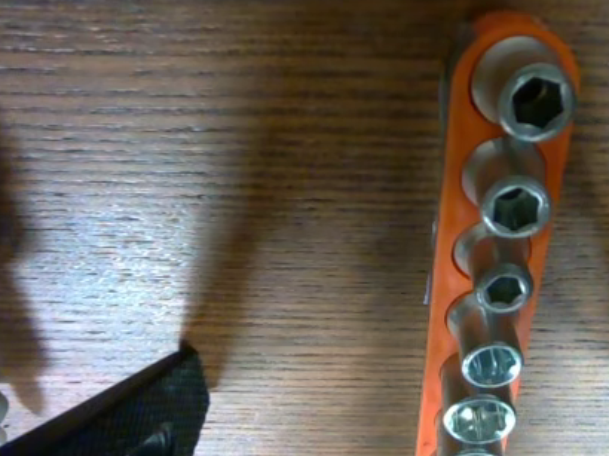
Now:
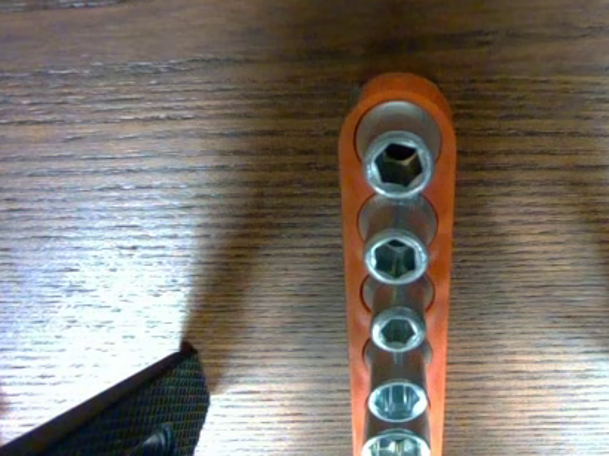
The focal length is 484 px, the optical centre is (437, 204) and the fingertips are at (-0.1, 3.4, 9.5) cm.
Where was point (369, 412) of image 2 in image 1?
[454, 378]
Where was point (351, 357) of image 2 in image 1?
[430, 325]
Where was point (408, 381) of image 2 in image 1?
[505, 344]
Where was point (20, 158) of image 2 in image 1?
[83, 92]
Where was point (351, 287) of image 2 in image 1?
[443, 247]
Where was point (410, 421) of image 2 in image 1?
[502, 386]
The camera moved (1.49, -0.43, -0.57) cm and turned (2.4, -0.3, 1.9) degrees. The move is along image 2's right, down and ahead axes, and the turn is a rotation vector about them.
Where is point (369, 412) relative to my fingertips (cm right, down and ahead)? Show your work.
Match in image 1: (454, 378)
Lens distortion: small
Without the rotation = (454, 378) rotated by (-2.4, 0.3, -1.9) degrees = (463, 401)
Disparity in x = 463 - 369 = 94 px
Pixels from centre = 463 - 437 = 26 px
Depth = (focal length * move right - pixels from centre * move ahead) / disparity = (484 * 1.49 - 26 * (-0.57)) / 94 = (721.16 - (-14.82)) / 94 = 735.98 / 94 = 7.8 cm
Right of the camera = (x - centre x) * depth / focal length = (369 - 437) * 7.8 / 484 = -1.1 cm
Down from the camera = (y - centre y) * depth / focal length = (412 - 204) * 7.8 / 484 = 3.4 cm
From the fingertips = (right, down, depth) - fingertips = (-1.1, 3.4, 7.8) - (-0.1, 3.4, 9.5) = (-1.0, 0.0, -1.7) cm
Between the fingers? yes
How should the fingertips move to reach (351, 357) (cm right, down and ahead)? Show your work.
Match in image 1: (430, 325)
Lens distortion: small
Without the rotation = (430, 325) rotated by (-2.4, 0.3, -1.9) degrees = (437, 347)
Disparity in x = 437 - 351 = 86 px
Pixels from centre = 437 - 437 = 0 px
Depth = (focal length * move right - pixels from centre * move ahead) / disparity = (484 * 1.49 - 0 * (-0.57)) / 86 = (721.16 - 0) / 86 = 721.16 / 86 = 8.4 cm
Right of the camera = (x - centre x) * depth / focal length = (351 - 437) * 8.4 / 484 = -1.5 cm
Down from the camera = (y - centre y) * depth / focal length = (357 - 204) * 8.4 / 484 = 2.7 cm
From the fingertips = (right, down, depth) - fingertips = (-1.5, 2.7, 8.4) - (-0.1, 3.4, 9.5) = (-1.4, -0.7, -1.1) cm
Between the fingers? maybe
